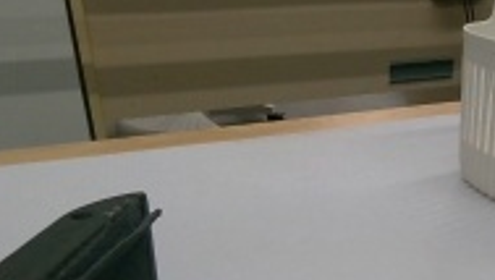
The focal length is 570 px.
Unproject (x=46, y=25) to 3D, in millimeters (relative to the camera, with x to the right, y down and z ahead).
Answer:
(-431, -251, 1387)

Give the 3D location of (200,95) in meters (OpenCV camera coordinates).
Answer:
(-0.113, -0.114, 1.547)

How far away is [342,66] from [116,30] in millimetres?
581

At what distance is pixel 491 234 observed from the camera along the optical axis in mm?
300

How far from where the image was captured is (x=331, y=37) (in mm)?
1543

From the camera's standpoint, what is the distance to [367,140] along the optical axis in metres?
0.456

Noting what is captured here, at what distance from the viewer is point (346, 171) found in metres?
0.398

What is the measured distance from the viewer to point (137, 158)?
442 millimetres

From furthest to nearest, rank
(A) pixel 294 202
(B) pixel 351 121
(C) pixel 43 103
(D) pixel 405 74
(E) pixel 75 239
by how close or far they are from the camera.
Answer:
(D) pixel 405 74, (C) pixel 43 103, (B) pixel 351 121, (A) pixel 294 202, (E) pixel 75 239

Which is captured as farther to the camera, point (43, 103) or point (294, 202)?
point (43, 103)

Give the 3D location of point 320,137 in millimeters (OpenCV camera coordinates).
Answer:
(61, -2, 466)

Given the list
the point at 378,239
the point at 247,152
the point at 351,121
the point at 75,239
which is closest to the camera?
the point at 75,239

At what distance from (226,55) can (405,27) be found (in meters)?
0.501

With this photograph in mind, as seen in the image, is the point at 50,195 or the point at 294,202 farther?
the point at 50,195

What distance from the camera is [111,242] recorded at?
82mm

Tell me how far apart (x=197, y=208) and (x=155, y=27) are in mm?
1155

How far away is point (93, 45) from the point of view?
1.451m

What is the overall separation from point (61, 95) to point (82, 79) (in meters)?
0.059

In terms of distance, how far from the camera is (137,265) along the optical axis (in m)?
0.087

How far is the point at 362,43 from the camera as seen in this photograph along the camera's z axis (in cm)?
156.6

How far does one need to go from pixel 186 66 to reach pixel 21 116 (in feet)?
1.282

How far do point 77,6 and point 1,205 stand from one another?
110.6 centimetres
